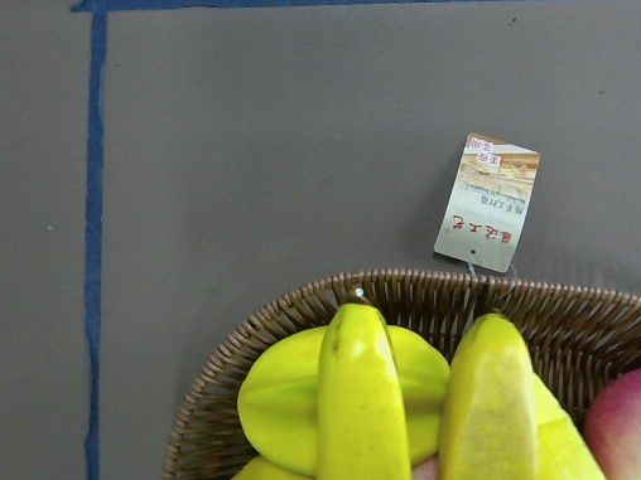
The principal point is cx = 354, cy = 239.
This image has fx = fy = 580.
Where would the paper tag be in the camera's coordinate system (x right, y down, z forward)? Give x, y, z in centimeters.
(7.4, -2.2, 32.3)
